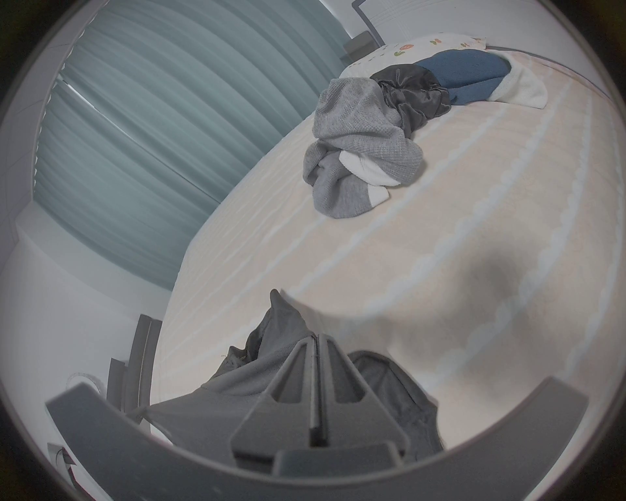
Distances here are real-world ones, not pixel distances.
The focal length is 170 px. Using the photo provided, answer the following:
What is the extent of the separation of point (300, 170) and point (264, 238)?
0.691 feet

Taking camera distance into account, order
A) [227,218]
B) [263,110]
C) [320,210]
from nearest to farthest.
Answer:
[320,210] < [227,218] < [263,110]

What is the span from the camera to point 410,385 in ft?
0.30

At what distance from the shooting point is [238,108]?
0.97m

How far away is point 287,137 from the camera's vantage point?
2.782 ft

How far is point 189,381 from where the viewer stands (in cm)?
28.5

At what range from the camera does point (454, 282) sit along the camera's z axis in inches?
4.41

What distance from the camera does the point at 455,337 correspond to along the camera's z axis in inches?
3.69

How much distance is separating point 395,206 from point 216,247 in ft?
1.94

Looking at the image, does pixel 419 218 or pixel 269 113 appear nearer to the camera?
pixel 419 218

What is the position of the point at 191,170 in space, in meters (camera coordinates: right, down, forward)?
(-1.036, -0.686, 1.171)

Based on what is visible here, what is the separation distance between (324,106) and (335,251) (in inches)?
9.15

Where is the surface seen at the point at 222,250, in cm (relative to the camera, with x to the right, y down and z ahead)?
(-29.0, -0.2, 50.2)

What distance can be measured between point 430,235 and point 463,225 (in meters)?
0.03

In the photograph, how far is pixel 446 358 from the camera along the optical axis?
0.09 meters

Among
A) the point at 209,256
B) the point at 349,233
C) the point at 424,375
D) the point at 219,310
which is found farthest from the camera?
the point at 209,256

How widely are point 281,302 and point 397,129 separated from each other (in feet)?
0.82

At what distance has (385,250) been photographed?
0.17m

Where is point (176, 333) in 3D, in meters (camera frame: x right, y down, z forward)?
(-0.501, 0.302, 0.477)

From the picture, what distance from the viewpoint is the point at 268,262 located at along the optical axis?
28.9 cm

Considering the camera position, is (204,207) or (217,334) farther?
(204,207)

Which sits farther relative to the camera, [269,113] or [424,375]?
[269,113]

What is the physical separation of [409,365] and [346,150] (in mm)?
254
